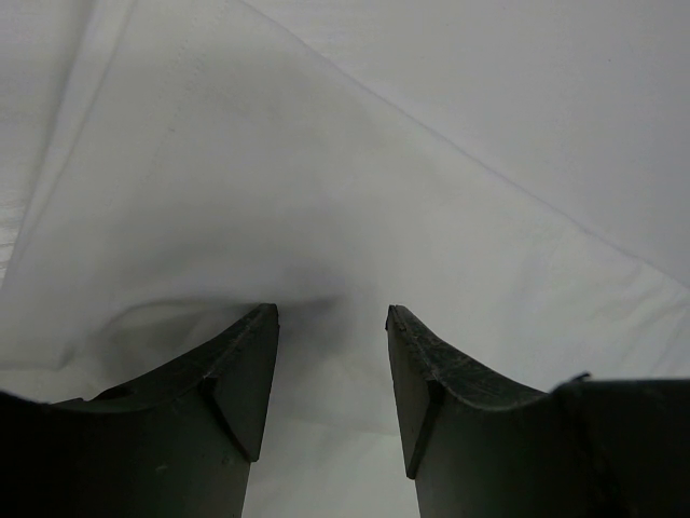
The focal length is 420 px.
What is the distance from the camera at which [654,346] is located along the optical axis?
291 millimetres

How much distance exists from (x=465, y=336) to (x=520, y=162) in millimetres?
90

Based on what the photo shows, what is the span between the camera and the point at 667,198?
0.281m

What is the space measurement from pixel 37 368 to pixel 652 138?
0.335 metres

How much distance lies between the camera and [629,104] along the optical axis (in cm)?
24.7

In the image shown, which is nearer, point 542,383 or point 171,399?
point 171,399

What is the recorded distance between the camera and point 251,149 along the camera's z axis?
0.468ft

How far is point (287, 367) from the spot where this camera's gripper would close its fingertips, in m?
0.030

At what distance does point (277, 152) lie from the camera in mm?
147

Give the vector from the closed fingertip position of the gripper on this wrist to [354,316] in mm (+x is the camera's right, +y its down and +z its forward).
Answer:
(8, 5, 21)

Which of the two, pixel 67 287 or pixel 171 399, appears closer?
pixel 171 399

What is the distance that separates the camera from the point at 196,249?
0.138 meters

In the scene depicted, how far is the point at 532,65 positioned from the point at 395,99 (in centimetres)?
8.5

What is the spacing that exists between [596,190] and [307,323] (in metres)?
0.189

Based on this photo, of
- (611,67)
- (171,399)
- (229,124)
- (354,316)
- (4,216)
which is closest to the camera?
(171,399)

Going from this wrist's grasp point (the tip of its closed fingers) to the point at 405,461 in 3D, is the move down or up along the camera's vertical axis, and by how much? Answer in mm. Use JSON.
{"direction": "down", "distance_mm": 35}

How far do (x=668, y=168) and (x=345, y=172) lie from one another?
24.6 centimetres

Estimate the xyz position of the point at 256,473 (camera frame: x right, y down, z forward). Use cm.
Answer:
(-3.5, 7.9, 15.9)

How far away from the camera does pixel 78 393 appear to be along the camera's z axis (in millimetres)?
127

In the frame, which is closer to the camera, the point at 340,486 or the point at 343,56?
the point at 343,56

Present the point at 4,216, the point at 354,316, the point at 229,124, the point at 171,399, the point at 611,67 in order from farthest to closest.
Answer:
the point at 611,67
the point at 354,316
the point at 229,124
the point at 4,216
the point at 171,399

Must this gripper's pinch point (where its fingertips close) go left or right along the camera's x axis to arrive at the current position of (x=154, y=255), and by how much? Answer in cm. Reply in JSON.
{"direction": "left", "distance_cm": 5.5}

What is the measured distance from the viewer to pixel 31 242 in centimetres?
11.7

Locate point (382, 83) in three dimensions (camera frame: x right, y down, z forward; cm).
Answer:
(1.3, -7.1, 16.5)

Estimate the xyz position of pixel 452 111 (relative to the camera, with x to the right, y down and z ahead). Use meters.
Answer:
(0.046, -0.067, 0.184)

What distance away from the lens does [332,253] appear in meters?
0.162
